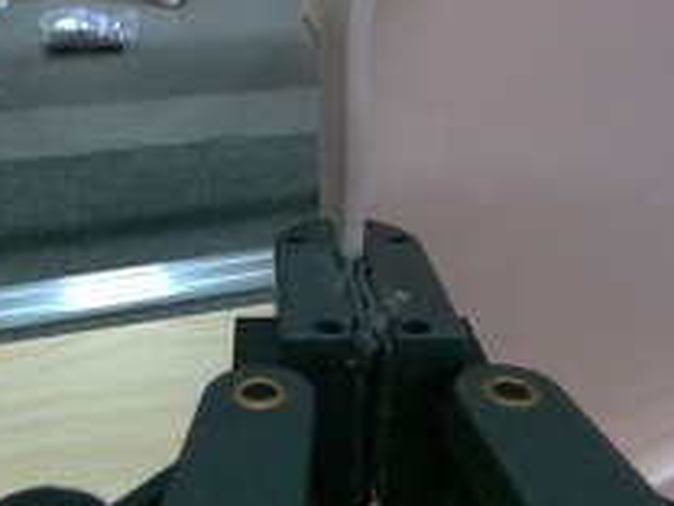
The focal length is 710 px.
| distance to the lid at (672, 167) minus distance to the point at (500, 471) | 125 mm |
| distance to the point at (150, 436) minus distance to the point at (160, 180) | -1123 mm |
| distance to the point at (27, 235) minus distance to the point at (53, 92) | -363 mm |
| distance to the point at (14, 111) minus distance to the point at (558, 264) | 1375 mm |
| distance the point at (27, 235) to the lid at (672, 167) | 1277 mm |
